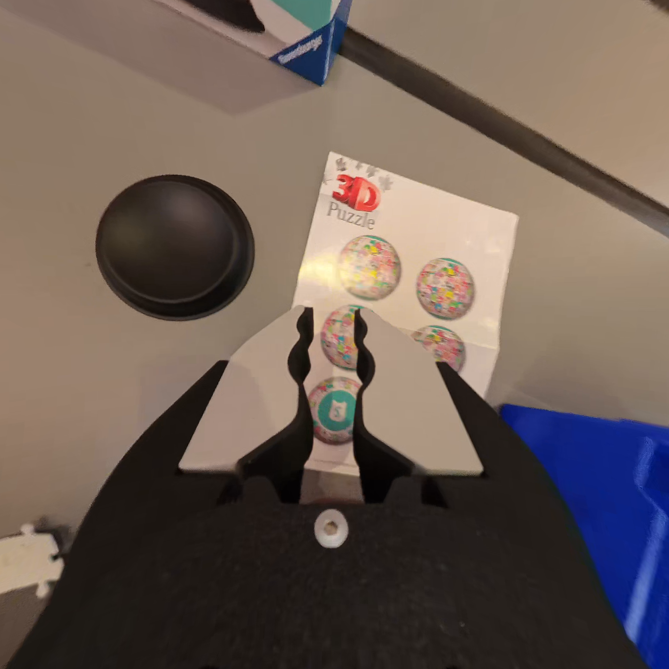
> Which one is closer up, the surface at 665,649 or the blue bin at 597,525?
the blue bin at 597,525
